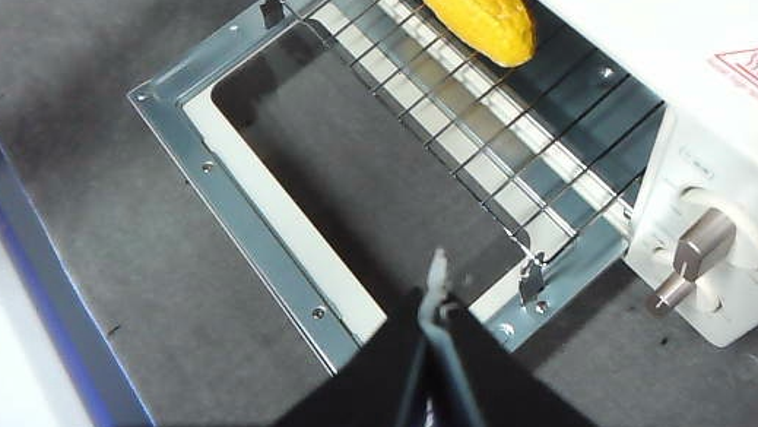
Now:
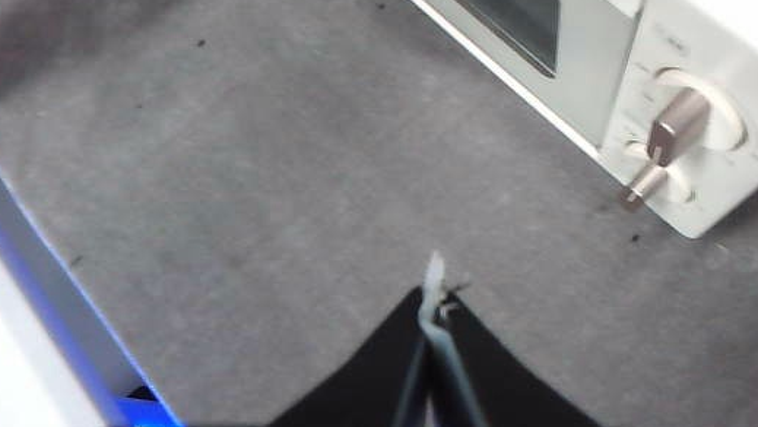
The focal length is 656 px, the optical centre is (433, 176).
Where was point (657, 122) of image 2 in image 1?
[683, 240]
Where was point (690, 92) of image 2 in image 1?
[715, 213]
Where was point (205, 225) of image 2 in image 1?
[239, 302]
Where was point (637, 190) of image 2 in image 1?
[664, 298]
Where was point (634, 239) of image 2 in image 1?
[663, 342]
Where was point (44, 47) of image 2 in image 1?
[104, 122]
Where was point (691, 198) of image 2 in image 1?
[719, 308]
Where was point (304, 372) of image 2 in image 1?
out of view
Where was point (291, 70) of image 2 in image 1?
[332, 155]
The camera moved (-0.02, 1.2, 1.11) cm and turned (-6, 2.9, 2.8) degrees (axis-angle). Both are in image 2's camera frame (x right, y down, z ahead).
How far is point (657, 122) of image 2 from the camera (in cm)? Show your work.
In image 1: (683, 240)
Lens distortion: small
With the camera's turn undone = (683, 240) rotated by (6, -2.9, -2.8) degrees = (646, 159)
Shift in y = 159 - 122 = 37 px
Pixels from centre = 159 - 176 = -17 px
Depth = (focal length * move down - pixels from centre * move ahead) / shift = (656 * 1.2 - (-17) * 1.11) / 37 = (787.2 - (-18.87)) / 37 = 806.07 / 37 = 21.8 cm
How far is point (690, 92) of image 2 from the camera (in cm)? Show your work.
In image 1: (715, 213)
Lens distortion: small
With the camera's turn undone = (715, 213) rotated by (6, -2.9, -2.8) degrees = (676, 131)
Shift in y = 131 - 92 = 39 px
Pixels from centre = 131 - 176 = -45 px
Depth = (focal length * move down - pixels from centre * move ahead) / shift = (656 * 1.2 - (-45) * 1.11) / 39 = (787.2 - (-49.95)) / 39 = 837.15 / 39 = 21.5 cm
